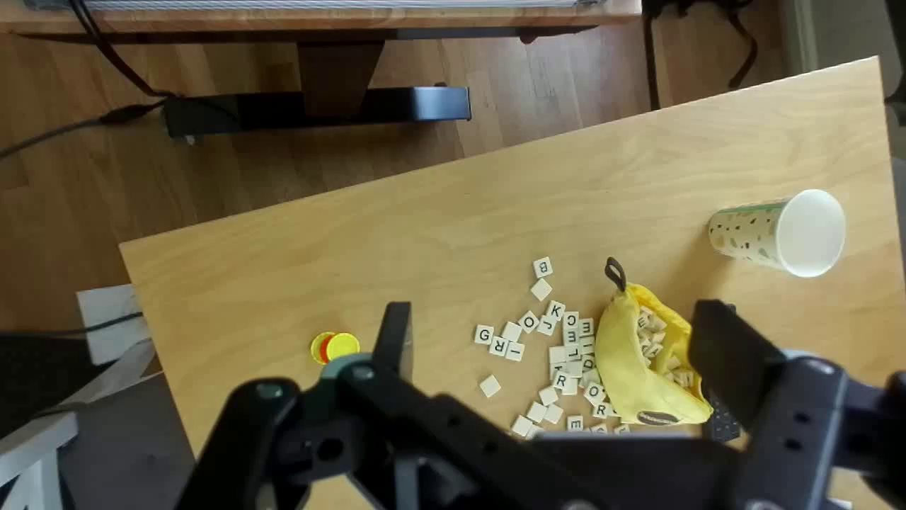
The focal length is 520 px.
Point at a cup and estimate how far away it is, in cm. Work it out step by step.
Location: (751, 234)
Endpoints: (771, 202), (787, 272)
Span in the image = sqrt((787 - 771)^2 + (272 - 202)^2) = 72 px
True span: about 7.4 cm
Distance = focal length * true span / span in the image = 520 * 7.4 / 72 = 53.4 cm
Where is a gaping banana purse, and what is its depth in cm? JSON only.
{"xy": [622, 362], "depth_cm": 56.5}
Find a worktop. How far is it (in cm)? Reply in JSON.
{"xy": [425, 234], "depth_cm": 53.6}
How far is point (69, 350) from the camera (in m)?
1.101
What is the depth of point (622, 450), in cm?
9.3
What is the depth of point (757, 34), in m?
1.618
